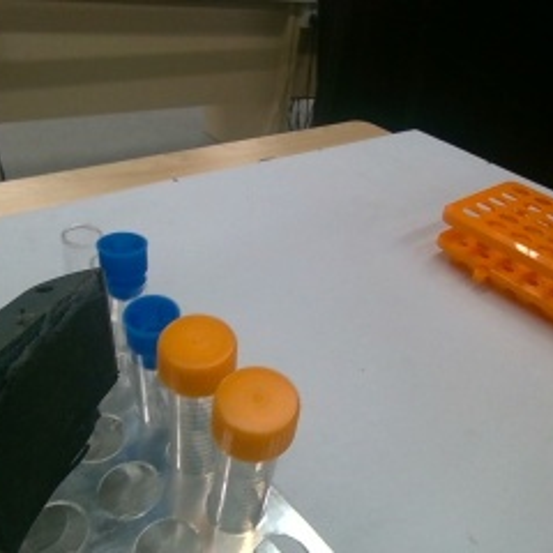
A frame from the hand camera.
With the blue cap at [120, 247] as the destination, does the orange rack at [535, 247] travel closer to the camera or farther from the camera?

closer

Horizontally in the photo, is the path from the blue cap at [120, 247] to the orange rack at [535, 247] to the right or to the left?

right

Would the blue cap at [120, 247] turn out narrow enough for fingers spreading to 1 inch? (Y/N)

Y

